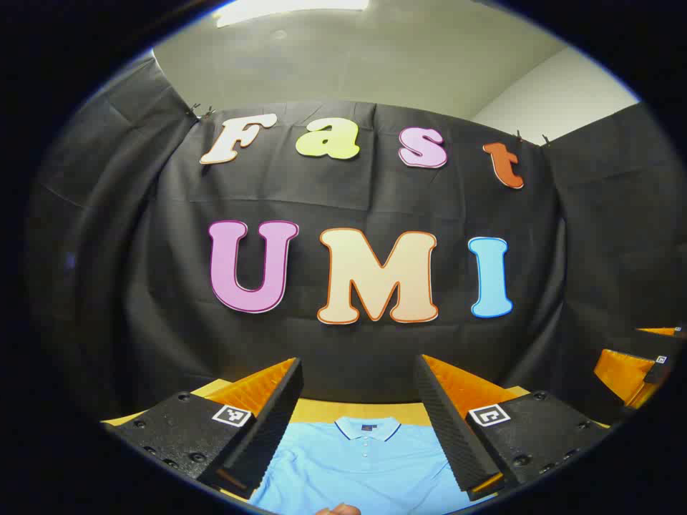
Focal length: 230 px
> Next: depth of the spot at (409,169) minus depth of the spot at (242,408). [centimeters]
about 64.3 centimetres
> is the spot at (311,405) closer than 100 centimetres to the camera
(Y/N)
Y
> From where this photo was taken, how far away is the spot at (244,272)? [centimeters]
about 63.5 centimetres
